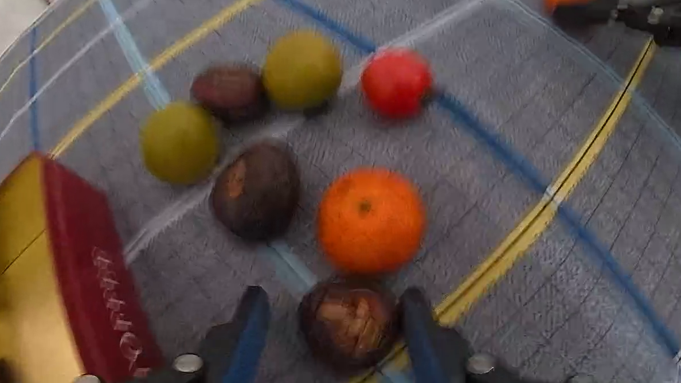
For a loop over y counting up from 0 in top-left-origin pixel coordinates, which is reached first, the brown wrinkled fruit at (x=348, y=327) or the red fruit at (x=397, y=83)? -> the red fruit
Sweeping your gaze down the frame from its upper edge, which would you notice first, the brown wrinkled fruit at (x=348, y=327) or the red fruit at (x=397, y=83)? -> the red fruit
